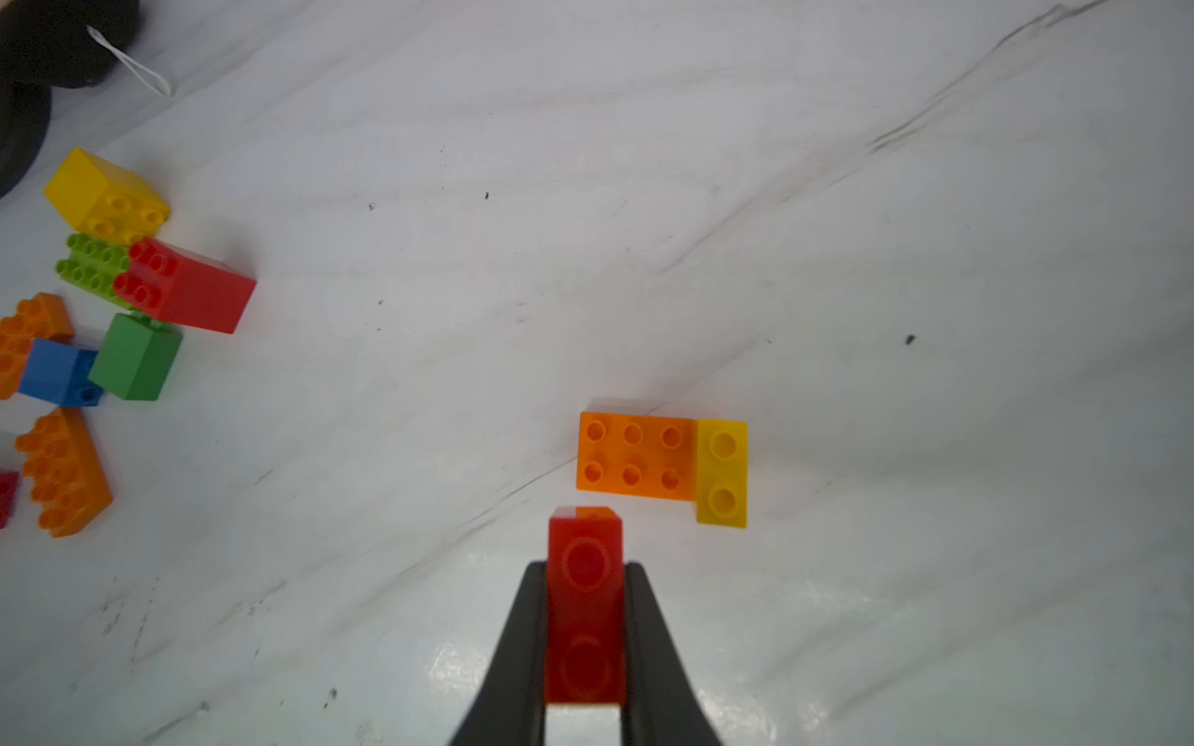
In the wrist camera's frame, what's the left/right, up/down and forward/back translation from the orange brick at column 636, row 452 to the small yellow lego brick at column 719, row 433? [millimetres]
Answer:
22 mm right, 14 mm up, 39 mm back.
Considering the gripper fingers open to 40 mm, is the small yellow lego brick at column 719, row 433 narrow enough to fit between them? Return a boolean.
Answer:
True
